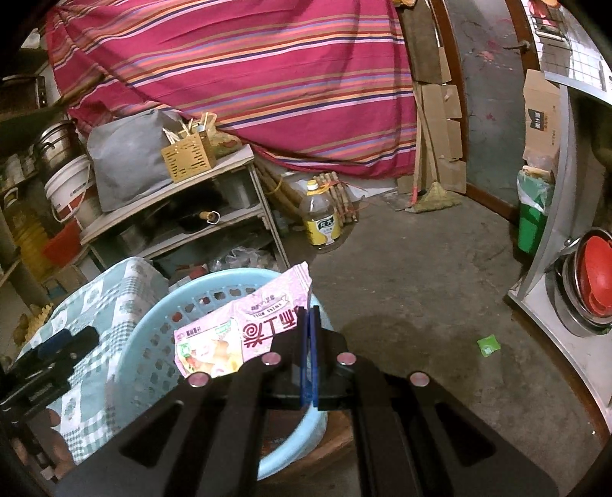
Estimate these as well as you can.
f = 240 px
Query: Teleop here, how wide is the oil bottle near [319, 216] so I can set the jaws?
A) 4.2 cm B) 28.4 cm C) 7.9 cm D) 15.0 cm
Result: D
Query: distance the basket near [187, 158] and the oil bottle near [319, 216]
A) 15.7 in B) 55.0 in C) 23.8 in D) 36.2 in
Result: C
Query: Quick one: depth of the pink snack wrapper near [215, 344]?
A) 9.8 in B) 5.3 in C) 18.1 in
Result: B
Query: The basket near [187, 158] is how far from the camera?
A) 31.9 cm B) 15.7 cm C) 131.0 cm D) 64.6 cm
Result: D
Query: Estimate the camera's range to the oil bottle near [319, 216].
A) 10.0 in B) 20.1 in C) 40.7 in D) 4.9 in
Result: C
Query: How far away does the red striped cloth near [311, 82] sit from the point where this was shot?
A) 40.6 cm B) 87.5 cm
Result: B
